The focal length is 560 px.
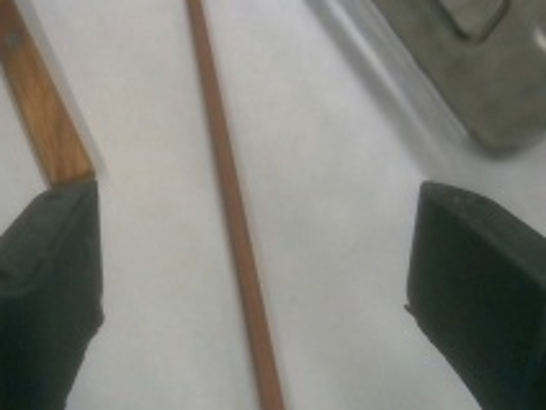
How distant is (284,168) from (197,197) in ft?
0.11

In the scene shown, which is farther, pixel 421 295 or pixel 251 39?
pixel 251 39

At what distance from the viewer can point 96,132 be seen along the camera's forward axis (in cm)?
20.1

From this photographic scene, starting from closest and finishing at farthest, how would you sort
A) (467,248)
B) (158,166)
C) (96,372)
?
1. (467,248)
2. (96,372)
3. (158,166)

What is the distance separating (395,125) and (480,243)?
134 millimetres

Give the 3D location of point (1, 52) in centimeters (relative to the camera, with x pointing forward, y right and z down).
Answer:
(19.4, -10.1, -5.6)

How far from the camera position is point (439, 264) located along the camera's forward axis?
0.10 metres

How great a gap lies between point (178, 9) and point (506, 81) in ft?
0.40

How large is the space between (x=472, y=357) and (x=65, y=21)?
0.633 ft

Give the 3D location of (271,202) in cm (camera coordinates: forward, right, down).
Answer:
(20.1, -0.1, -0.1)

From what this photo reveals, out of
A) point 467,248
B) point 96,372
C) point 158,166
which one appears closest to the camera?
point 467,248

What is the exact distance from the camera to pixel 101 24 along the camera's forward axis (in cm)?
21.4

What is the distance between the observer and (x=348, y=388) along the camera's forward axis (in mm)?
186

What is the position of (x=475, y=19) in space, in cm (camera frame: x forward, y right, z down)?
(18.0, 6.2, -5.8)

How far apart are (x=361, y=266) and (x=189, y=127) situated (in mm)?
79

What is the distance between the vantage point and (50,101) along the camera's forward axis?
0.19 meters

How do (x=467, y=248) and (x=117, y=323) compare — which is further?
(x=117, y=323)

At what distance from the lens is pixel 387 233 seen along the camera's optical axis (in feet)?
0.66

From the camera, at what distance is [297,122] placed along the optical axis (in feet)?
0.69

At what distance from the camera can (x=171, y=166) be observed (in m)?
0.20

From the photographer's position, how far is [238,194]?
0.20 metres

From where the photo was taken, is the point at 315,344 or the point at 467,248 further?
the point at 315,344

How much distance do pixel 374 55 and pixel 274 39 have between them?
0.04 m
